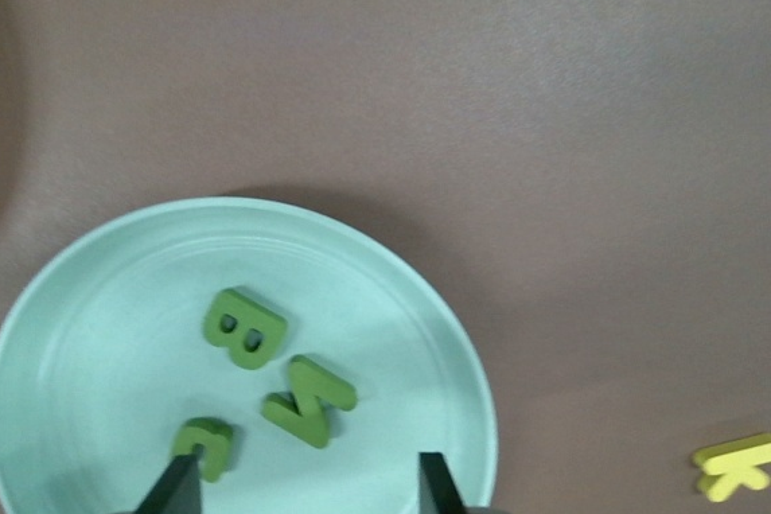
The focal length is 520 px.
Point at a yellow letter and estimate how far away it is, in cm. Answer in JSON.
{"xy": [735, 467], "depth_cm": 21.6}
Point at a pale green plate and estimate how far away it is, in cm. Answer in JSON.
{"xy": [86, 361], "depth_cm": 20.9}
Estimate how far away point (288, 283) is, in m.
0.202
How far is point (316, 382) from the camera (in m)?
0.206
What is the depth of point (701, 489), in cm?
22.4
